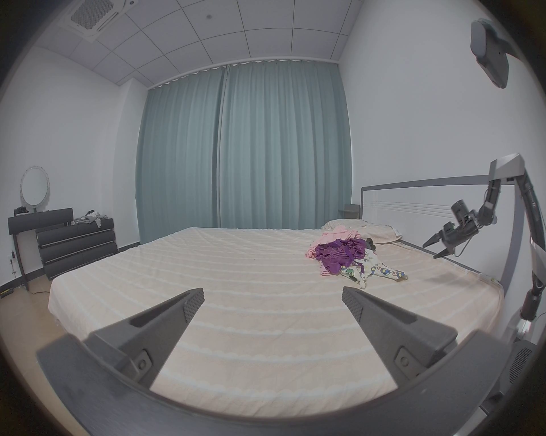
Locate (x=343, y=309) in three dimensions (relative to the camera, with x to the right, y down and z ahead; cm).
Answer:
(20.9, 26.8, 36.1)

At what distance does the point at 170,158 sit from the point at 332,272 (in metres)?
2.366

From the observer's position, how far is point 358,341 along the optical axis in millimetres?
244

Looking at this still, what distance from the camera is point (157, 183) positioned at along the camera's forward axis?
6.001 ft

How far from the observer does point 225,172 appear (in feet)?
5.833

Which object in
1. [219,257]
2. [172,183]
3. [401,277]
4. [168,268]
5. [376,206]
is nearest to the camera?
[401,277]

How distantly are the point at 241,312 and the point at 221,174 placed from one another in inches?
67.78

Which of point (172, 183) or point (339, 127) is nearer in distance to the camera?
point (339, 127)

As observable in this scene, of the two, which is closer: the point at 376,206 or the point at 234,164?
the point at 376,206

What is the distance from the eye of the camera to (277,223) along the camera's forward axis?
1812mm

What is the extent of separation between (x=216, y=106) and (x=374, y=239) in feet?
7.850

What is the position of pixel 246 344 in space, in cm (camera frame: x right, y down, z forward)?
(-5.7, 28.0, 26.1)

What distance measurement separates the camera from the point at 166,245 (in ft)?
3.044

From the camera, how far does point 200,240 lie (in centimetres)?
109.3

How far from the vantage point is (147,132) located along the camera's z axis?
5.760 feet

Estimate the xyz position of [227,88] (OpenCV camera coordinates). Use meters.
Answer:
(-0.633, -1.854, 1.645)

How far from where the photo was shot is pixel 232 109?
1.679 meters

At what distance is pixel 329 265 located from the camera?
601mm

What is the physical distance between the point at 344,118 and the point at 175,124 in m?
2.414

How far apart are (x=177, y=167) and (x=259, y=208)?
4.271ft

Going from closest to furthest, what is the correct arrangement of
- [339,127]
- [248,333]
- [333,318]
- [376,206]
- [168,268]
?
[248,333] → [333,318] → [168,268] → [376,206] → [339,127]

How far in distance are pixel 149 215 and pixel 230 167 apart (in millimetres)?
1521
